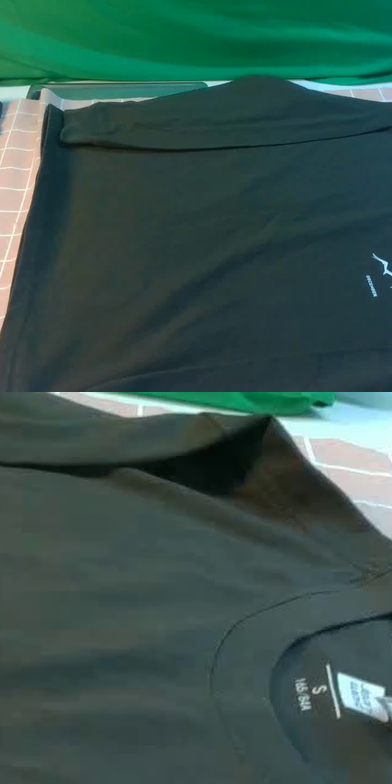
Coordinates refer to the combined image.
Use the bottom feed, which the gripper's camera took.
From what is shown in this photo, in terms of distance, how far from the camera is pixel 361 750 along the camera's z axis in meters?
0.413

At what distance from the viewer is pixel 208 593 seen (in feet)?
1.587

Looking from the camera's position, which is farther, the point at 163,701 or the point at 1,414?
the point at 1,414

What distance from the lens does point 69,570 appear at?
0.468 meters

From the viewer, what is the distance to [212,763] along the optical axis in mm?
382

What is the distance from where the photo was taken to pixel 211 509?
54.5cm

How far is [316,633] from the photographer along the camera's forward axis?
0.476 m

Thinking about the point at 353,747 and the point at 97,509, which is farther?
the point at 97,509

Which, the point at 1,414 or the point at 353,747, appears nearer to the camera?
the point at 353,747

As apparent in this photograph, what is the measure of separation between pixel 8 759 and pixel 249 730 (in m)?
0.095

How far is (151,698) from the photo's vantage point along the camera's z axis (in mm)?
404

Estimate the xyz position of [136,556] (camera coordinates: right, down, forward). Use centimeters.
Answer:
(-2.6, -1.4, 49.6)

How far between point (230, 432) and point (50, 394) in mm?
107

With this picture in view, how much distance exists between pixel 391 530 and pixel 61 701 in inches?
10.38

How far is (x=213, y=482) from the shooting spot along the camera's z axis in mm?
575

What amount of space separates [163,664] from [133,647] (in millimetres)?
14

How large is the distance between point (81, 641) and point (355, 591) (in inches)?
5.80

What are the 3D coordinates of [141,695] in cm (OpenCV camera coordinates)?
(-2.0, 4.0, 40.6)

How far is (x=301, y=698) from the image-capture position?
43.1cm

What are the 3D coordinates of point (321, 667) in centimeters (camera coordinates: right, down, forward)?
(5.0, 3.3, 45.5)

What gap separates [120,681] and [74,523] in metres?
0.119
